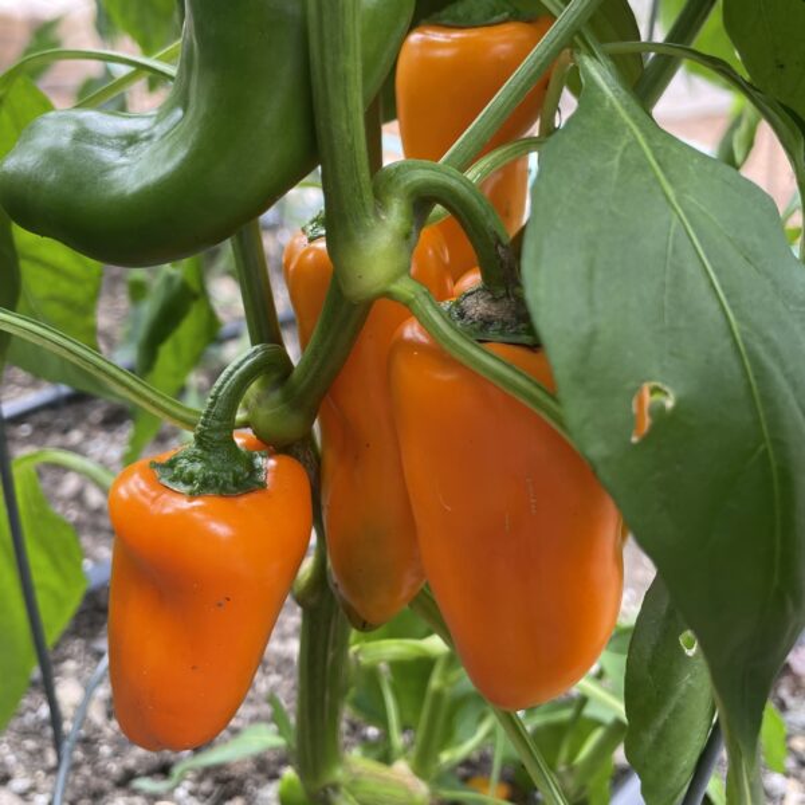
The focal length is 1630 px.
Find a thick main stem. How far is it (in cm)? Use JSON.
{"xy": [321, 692], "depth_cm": 40.9}
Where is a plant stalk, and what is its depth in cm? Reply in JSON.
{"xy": [460, 205], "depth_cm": 30.9}
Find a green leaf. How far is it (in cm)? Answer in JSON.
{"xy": [172, 340], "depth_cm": 53.5}
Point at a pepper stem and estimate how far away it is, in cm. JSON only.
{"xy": [218, 438], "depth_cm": 33.6}
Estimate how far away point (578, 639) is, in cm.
33.3
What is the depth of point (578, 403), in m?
0.263
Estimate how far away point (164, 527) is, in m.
0.331
